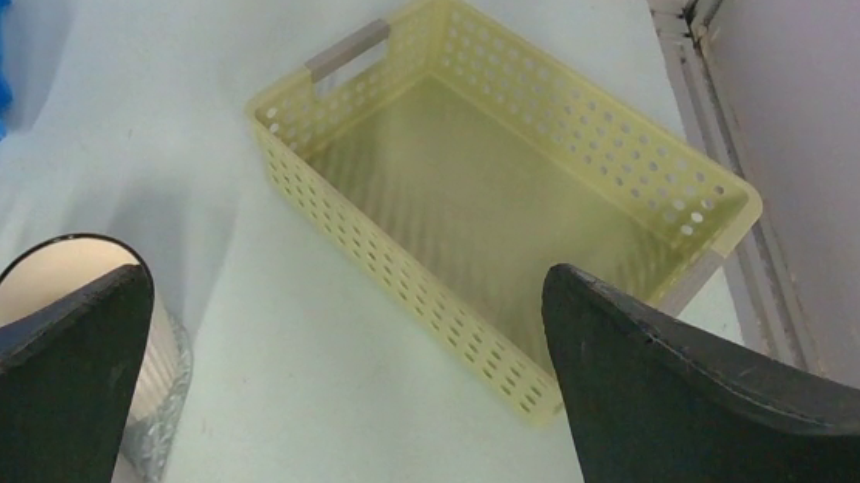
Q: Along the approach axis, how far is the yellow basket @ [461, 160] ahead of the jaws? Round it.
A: about 29 centimetres
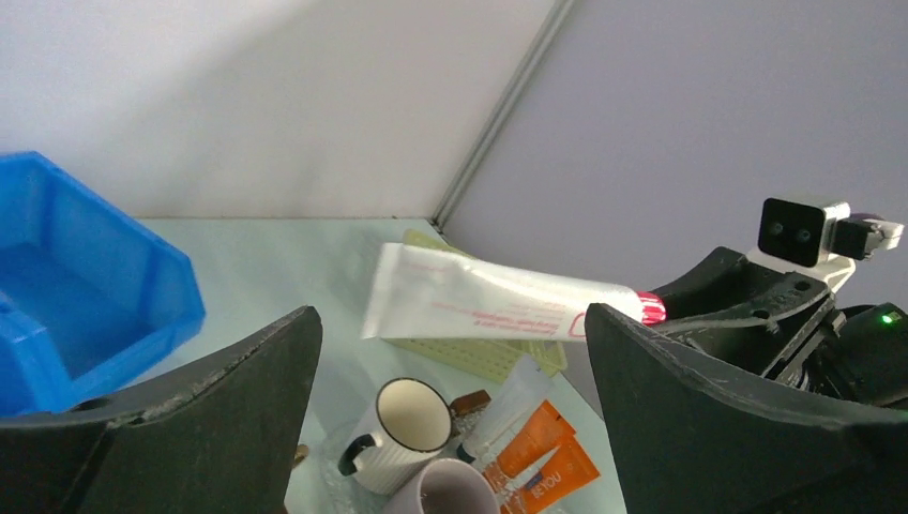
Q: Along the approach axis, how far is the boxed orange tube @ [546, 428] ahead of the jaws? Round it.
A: about 10 centimetres
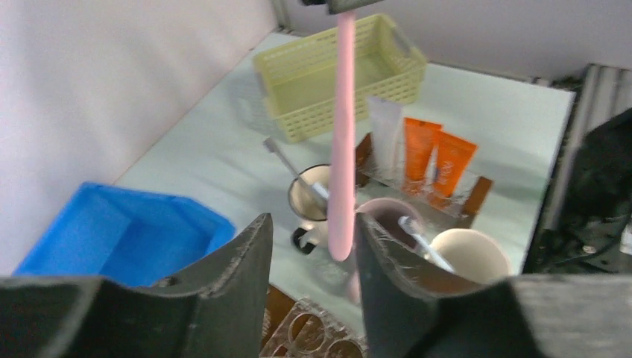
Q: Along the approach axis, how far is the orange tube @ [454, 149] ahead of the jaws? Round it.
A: about 19 centimetres
